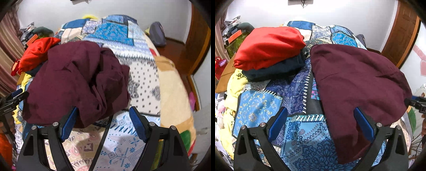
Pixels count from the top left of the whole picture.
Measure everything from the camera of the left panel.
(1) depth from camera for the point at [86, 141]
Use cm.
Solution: 12.7
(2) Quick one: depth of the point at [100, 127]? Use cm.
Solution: 15.0
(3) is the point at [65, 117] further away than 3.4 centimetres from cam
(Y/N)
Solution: Y
